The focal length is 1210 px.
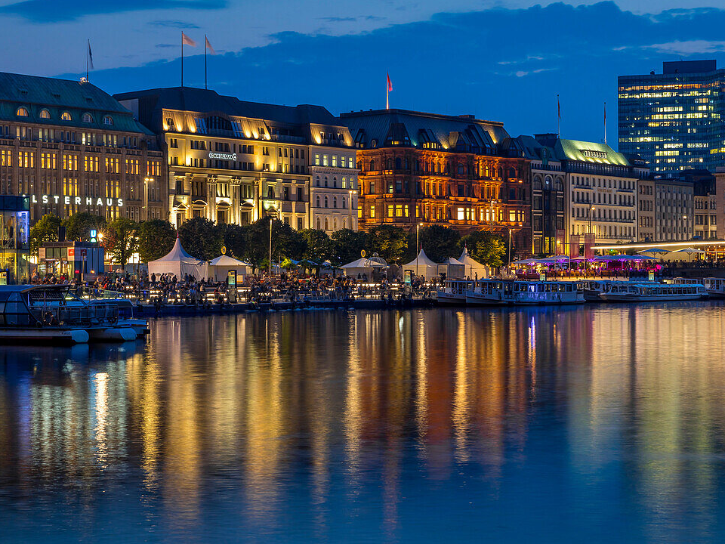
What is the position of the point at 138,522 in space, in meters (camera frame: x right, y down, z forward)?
(-4.91, 5.48, 26.55)

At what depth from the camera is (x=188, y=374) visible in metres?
55.7

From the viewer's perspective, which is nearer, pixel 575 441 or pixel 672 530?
pixel 672 530

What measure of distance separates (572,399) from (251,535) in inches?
925

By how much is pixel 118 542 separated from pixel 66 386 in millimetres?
26421

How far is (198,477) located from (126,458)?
3.71 m

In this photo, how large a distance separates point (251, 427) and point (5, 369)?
23.1 meters

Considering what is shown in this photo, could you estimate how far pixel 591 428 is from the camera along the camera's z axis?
3896 cm

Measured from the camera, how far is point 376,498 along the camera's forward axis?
28.7 metres

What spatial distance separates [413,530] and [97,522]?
6.92m

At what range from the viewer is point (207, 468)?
32.2 m

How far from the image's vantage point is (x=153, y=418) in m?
41.4

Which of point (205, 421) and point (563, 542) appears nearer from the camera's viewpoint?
point (563, 542)

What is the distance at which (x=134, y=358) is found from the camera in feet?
209

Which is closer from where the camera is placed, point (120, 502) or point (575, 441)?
point (120, 502)

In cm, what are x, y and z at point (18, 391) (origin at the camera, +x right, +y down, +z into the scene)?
(-1384, 482, 4874)

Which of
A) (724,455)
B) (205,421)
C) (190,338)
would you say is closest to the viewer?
(724,455)

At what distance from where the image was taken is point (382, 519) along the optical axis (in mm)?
26800

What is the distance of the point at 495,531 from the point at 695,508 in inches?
200

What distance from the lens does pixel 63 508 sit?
27.9m

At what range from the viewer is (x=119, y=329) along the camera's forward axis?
74.8 meters

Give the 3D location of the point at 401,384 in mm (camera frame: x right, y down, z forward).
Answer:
(1648, 4784, 51382)

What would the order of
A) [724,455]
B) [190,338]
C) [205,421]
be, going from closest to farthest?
[724,455], [205,421], [190,338]
